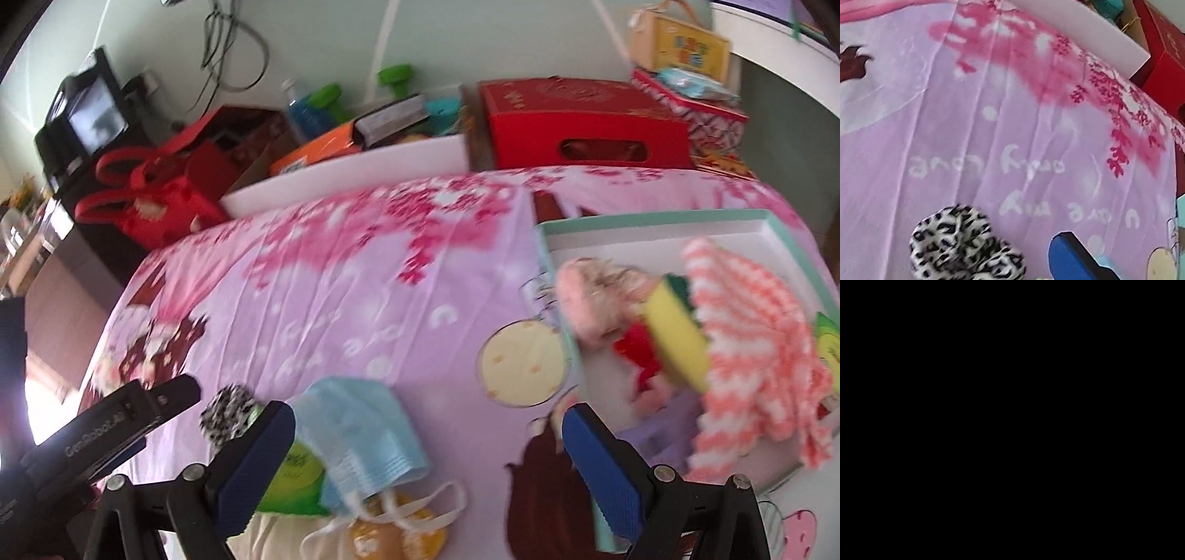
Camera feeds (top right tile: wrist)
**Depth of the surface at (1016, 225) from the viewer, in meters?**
0.203 m

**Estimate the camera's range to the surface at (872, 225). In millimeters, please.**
153 mm

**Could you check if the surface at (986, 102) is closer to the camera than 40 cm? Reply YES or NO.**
YES

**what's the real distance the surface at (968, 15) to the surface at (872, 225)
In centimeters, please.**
23.4 cm

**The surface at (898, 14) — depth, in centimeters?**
25.5 cm

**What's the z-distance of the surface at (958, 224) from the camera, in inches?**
6.1 in

